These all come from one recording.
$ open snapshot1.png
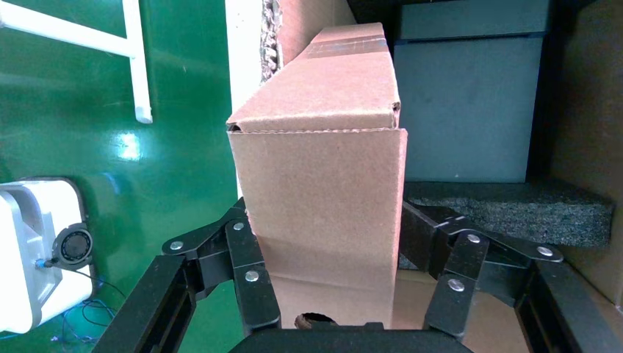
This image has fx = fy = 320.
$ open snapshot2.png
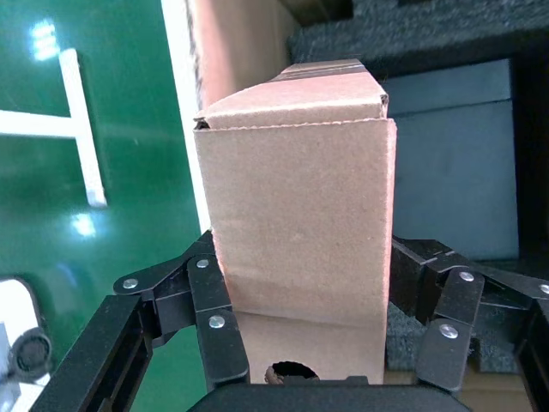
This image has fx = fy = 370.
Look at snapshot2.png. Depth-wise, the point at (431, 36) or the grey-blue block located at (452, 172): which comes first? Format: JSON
{"value": "point at (431, 36)"}
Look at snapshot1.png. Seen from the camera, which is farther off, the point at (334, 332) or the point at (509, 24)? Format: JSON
{"value": "point at (509, 24)"}
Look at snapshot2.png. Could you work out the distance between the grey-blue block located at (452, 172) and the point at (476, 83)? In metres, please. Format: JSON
{"value_m": 0.09}
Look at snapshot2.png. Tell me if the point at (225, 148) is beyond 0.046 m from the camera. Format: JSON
{"value": true}
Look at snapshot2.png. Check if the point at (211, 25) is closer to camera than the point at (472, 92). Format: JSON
{"value": true}
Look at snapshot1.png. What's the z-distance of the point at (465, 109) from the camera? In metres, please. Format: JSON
{"value_m": 0.39}
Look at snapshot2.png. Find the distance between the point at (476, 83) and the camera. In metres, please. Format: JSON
{"value_m": 0.37}
